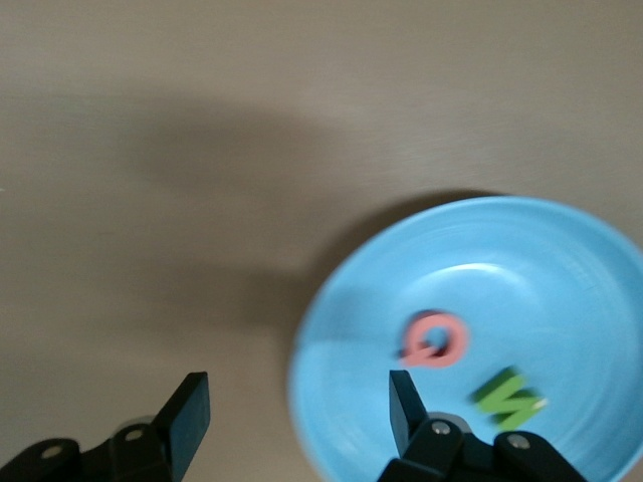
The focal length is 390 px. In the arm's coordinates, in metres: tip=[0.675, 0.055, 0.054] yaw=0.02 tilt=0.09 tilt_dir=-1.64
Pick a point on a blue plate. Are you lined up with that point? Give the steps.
Blue plate: pixel (541, 281)
Spot straight below the gripper: (302, 345)
Error right in the picture ≈ 0.128 m
Error up in the picture ≈ 0.028 m
Picture right, in the arm's axes = (cos(yaw), sin(yaw)) = (cos(0.02), sin(0.02)) = (1.000, 0.020)
Picture up, in the arm's axes = (-sin(yaw), cos(yaw)) = (-0.020, 1.000)
Move = error right × picture right + error up × picture up = 0.128 × (1.000, 0.020) + 0.028 × (-0.020, 1.000) = (0.127, 0.031) m
Target = tip + move = (0.675, 0.055) + (0.127, 0.031) = (0.802, 0.086) m
Length of the move = √(0.127² + 0.031²) = 0.131 m
Lined up (within 0.02 m)? 0.131 ≥ 0.02, so no
